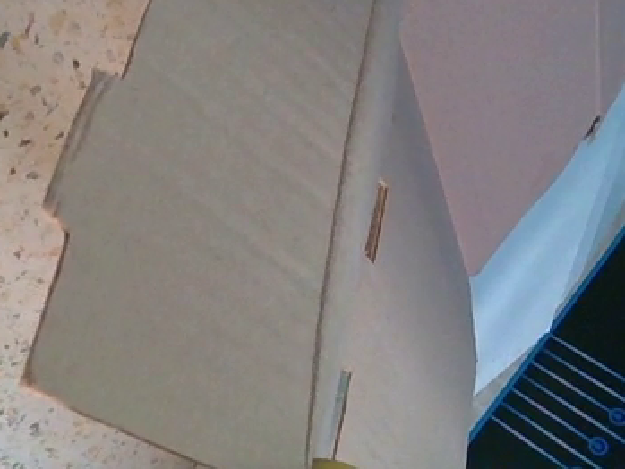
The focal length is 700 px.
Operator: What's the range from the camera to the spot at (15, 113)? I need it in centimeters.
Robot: It's 14.2 centimeters away.
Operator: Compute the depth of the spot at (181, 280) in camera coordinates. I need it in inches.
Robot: Maybe 3.1 inches.
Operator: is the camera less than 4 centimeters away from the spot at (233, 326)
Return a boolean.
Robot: False
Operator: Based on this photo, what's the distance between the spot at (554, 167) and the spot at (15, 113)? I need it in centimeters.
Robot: I'd say 26.7 centimeters.
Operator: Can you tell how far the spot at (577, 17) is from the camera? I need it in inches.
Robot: Looks like 11.0 inches.
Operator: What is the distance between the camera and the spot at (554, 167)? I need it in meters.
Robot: The camera is 0.341 meters from the spot at (554, 167).
